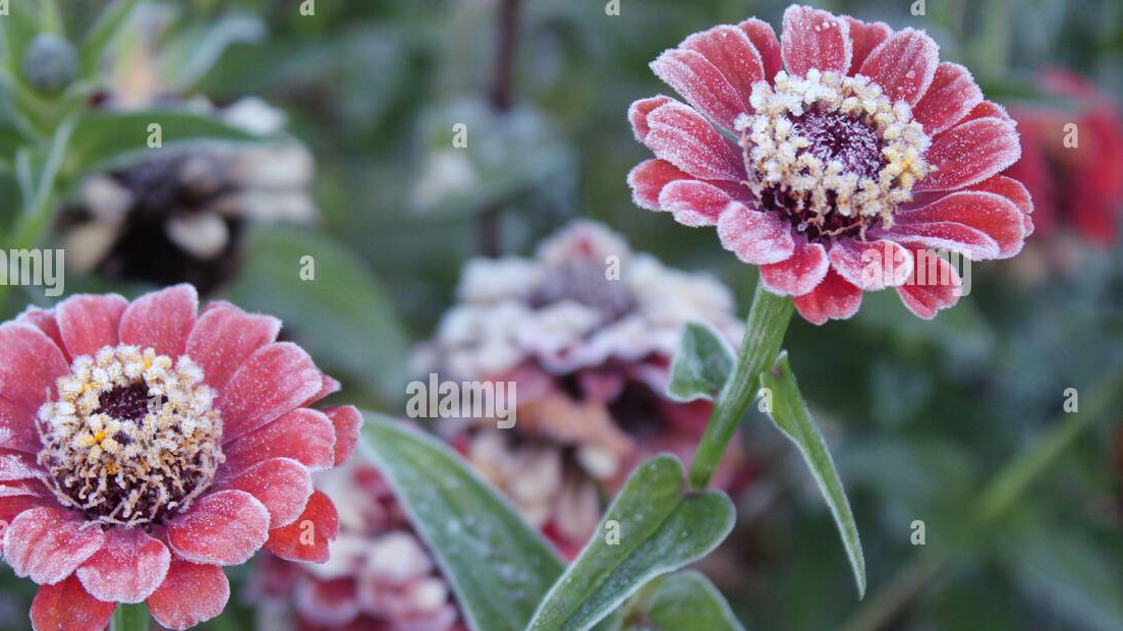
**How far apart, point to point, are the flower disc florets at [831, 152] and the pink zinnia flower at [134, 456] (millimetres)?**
87 millimetres.

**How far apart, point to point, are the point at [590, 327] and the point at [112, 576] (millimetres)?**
116 millimetres.

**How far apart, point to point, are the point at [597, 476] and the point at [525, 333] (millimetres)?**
24 millimetres.

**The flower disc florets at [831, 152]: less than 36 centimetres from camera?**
Yes.

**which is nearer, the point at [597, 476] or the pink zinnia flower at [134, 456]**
The pink zinnia flower at [134, 456].

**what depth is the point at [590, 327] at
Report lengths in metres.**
0.336 metres.

